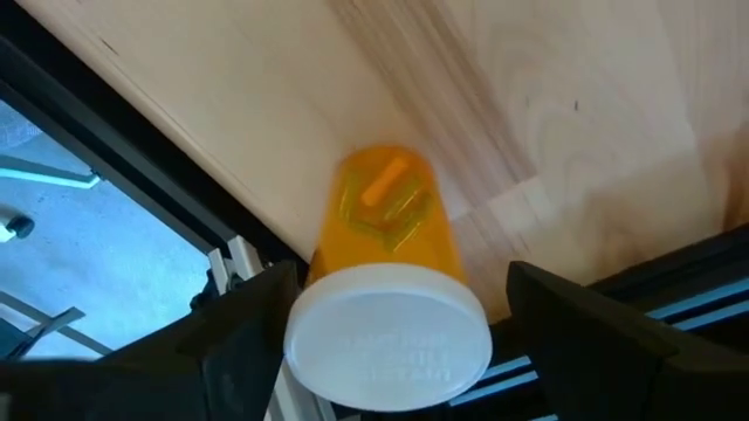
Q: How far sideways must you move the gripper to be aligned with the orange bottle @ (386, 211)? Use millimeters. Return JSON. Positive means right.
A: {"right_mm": -7}
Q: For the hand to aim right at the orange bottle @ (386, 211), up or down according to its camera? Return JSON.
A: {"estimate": "up"}
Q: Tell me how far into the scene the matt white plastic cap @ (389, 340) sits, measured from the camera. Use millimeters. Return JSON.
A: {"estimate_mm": 76}
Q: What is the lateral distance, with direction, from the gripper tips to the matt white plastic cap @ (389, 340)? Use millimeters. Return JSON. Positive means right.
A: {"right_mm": -7}
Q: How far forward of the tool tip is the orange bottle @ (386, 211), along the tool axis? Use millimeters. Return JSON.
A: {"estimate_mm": 10}
